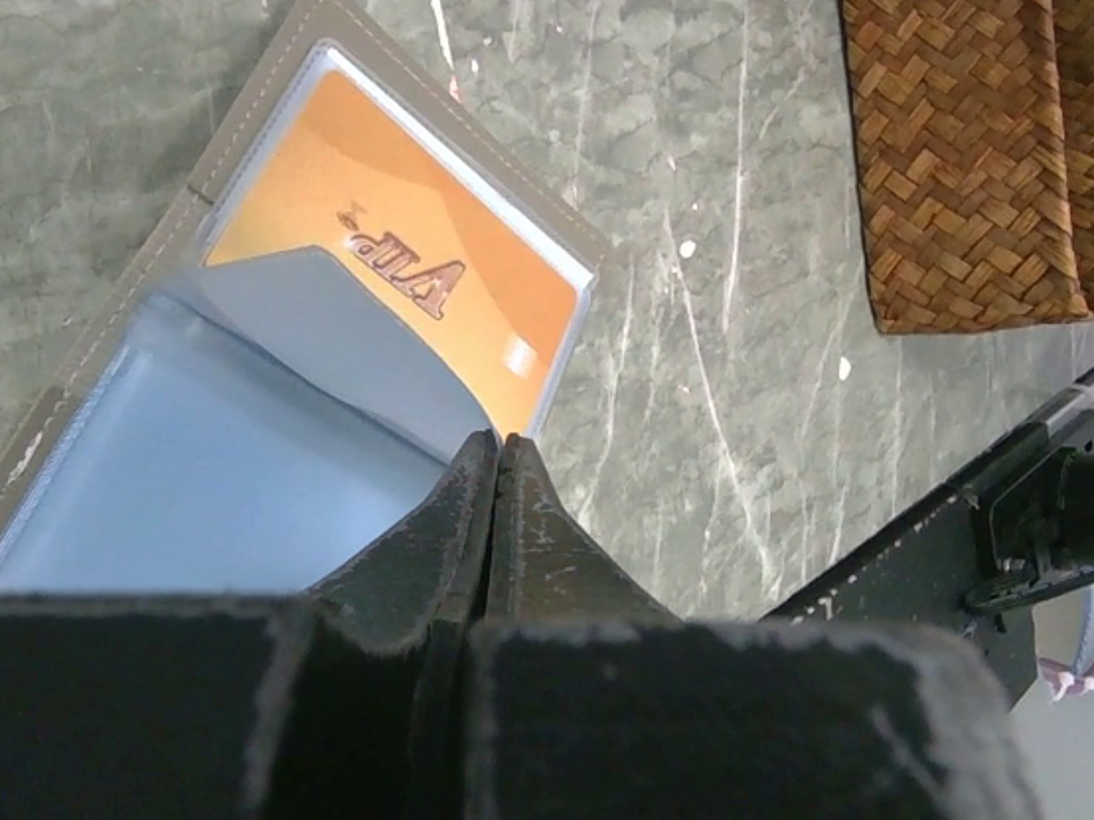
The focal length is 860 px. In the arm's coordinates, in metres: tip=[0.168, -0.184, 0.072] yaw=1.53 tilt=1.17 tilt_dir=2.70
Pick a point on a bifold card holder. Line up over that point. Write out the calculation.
Bifold card holder: at (336, 325)
Spot straight below the gripper: (349, 450)
Gap right in the image ≈ -0.004 m
Gap up in the image ≈ 0.028 m
Image right, in the arm's axes = (cos(yaw), sin(yaw)) = (cos(1.53), sin(1.53)) = (0.041, 0.999)
Image up, in the arm's axes = (-sin(yaw), cos(yaw)) = (-0.999, 0.041)
Move = gap right · image right + gap up · image up = -0.004 · (0.041, 0.999) + 0.028 · (-0.999, 0.041) = (-0.028, -0.003) m
Goal = tip + move = (0.168, -0.184) + (-0.028, -0.003) = (0.140, -0.187) m
Distance to move = √((-0.028)² + (-0.003)²) = 0.028 m
Already lined up (within 0.02 m)? 0.028 ≥ 0.02, so no
